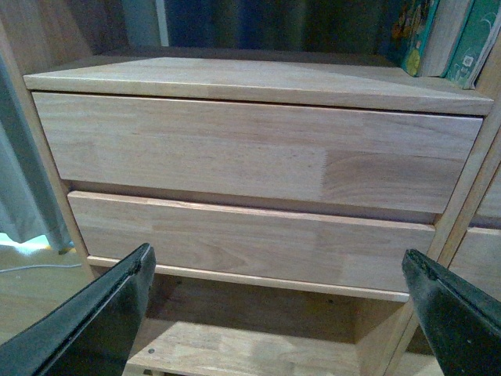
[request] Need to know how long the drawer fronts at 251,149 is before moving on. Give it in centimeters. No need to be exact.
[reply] 55
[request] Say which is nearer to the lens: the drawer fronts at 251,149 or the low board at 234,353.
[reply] drawer fronts
